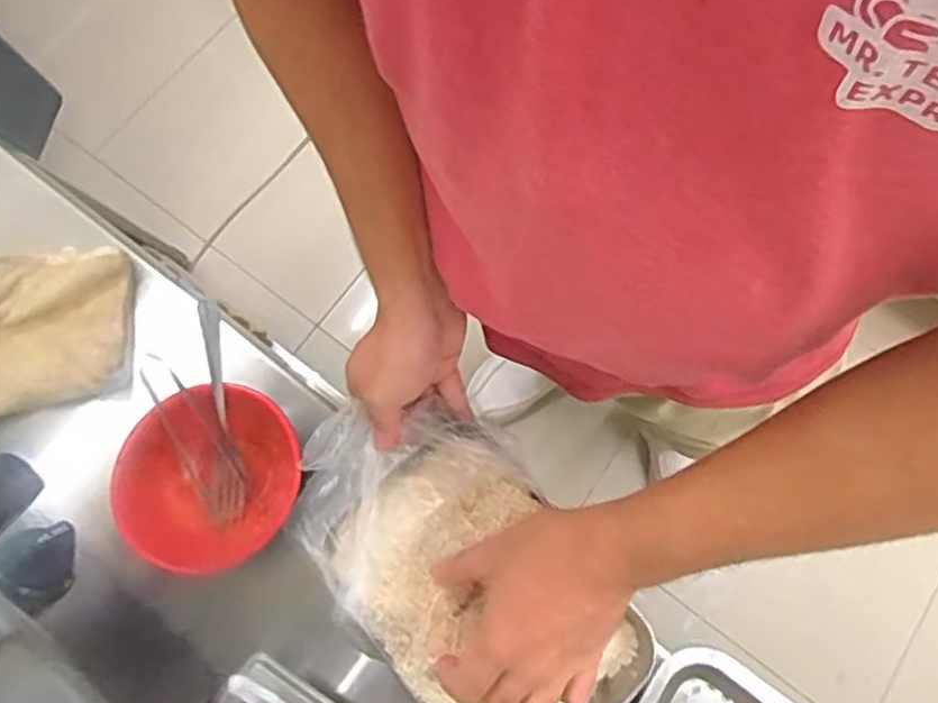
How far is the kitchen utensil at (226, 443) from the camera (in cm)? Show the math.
Opposite edges: (213, 301), (233, 519)
Physical size ~ 16.6 cm
Size in pixels = sqrt((233 - 213)**2 + (519 - 301)**2) = 219 px
Focal length ~ 730 px
Depth = focal length * physical size / size in pixels = 730 * 16.6 / 219 = 55.3 cm
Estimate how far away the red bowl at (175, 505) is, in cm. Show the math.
Opposite edges: (205, 384), (205, 575)
Physical size ~ 14.3 cm
Size in pixels = 575 - 384 = 191 px
Depth = focal length * physical size / size in pixels = 730 * 14.3 / 191 = 54.7 cm
